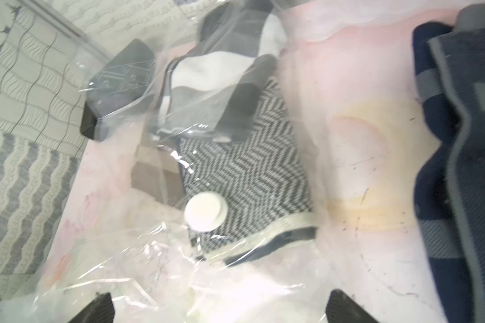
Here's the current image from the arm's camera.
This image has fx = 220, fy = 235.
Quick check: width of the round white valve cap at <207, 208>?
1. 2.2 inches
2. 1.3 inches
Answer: 1. 2.2 inches
